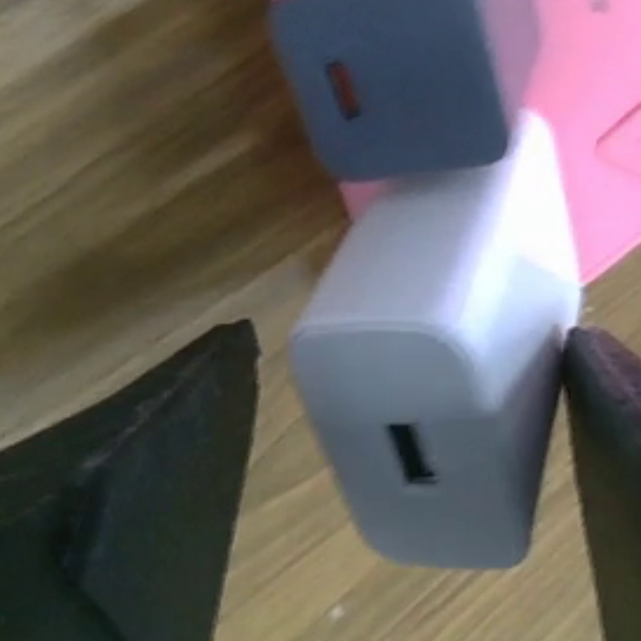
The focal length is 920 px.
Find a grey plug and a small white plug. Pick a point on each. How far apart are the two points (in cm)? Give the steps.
Grey plug: pixel (402, 71), depth ≈ 11.6 cm
Small white plug: pixel (433, 372), depth ≈ 10.6 cm
Gap in the image plane ≈ 3.7 cm
Depth gap = 11.6 - 10.6 = 1.0 cm
Total distance = √(gap in the image plane² + depth gap²) = √(3.7² + 1.0²) = 3.8 cm
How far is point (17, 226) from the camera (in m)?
0.16
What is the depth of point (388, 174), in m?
0.13
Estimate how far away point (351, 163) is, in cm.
12.5
